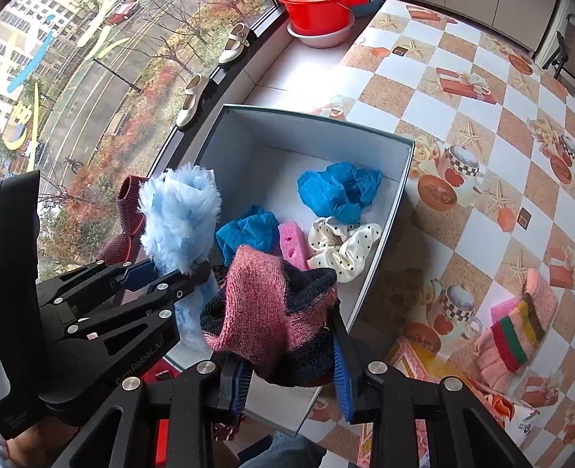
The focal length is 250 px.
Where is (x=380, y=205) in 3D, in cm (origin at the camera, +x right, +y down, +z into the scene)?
(10.6, -3.4, 27.5)

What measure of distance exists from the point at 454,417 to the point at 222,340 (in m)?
0.078

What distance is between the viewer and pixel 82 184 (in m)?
1.952

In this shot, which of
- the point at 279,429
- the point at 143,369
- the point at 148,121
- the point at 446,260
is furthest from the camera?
the point at 148,121

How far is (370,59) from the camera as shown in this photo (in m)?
0.308

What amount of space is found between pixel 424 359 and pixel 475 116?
0.317 m

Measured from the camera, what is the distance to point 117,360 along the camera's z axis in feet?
0.260

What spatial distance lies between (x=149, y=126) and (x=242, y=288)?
8.010ft

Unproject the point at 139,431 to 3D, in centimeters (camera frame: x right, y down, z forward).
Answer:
(-4.1, 5.2, 4.4)

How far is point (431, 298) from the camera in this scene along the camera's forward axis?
243mm

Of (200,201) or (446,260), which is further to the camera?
(446,260)

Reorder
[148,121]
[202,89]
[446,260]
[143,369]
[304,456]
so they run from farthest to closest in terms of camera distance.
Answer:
[148,121]
[202,89]
[304,456]
[446,260]
[143,369]

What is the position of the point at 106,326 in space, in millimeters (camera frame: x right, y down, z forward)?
(-94, 45, 99)

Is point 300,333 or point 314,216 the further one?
point 314,216

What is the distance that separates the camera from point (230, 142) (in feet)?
0.927

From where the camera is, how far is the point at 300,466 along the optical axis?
12.30 inches

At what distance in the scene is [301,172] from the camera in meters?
0.310

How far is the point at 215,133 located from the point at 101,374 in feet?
0.804

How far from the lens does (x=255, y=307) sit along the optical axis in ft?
0.299

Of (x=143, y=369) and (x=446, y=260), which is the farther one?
(x=446, y=260)

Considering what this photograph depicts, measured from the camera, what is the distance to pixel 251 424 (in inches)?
32.57

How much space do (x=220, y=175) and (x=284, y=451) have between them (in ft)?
1.551

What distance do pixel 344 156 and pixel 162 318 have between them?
0.801ft
